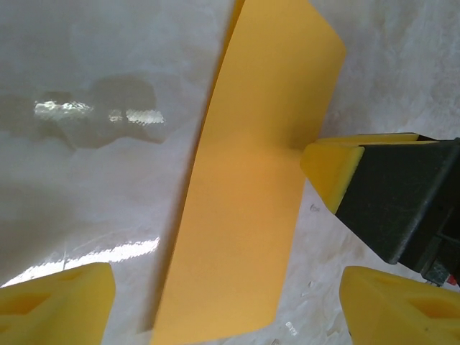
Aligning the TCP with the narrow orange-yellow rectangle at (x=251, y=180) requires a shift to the right.
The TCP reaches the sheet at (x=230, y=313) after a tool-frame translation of 0.2 cm to the right, 8.5 cm down and 5.3 cm forward.
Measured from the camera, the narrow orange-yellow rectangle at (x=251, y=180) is 16.4 cm away.
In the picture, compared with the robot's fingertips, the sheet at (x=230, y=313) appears lower.
